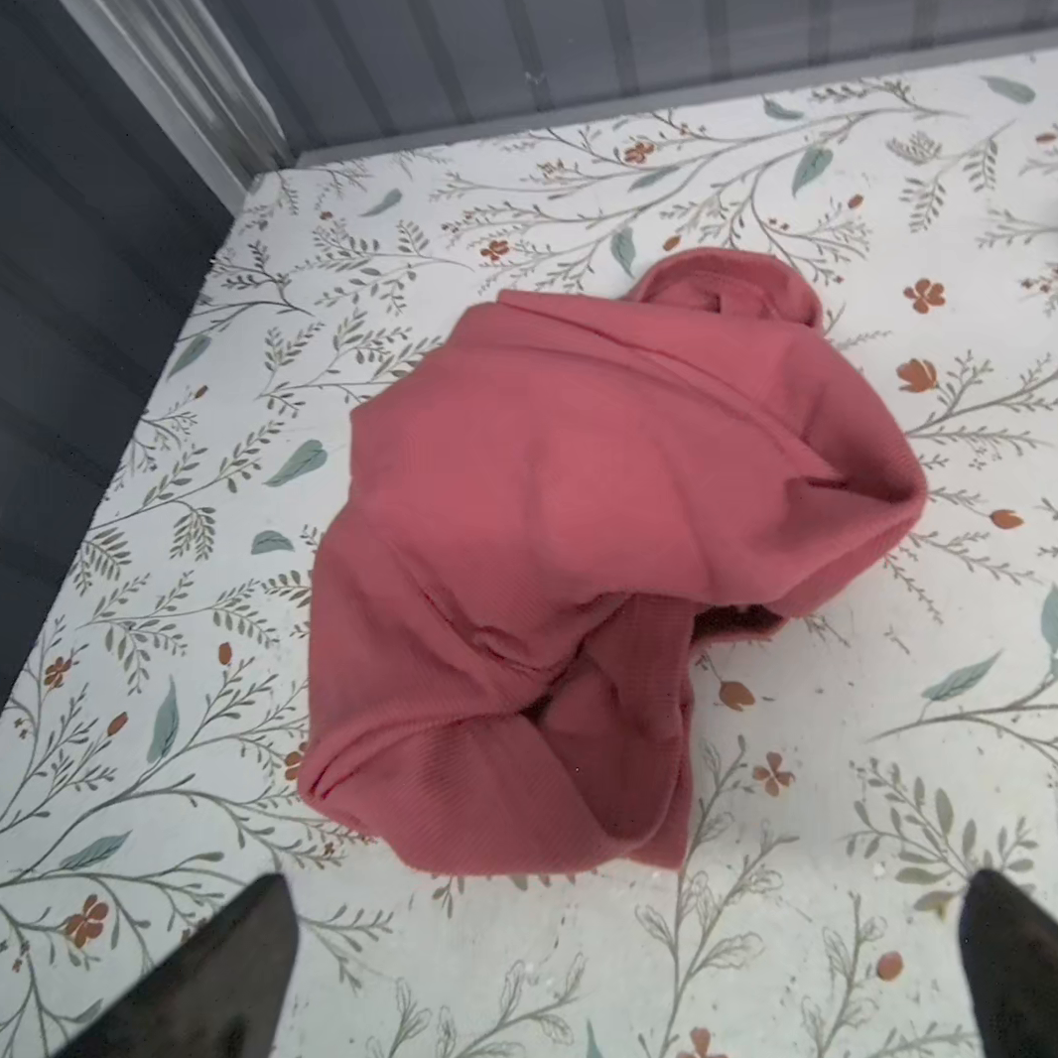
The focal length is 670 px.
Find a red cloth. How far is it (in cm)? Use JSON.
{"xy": [627, 464], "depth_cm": 19.3}
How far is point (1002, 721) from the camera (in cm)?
20.6
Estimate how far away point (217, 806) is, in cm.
25.1
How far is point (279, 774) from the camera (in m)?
0.252
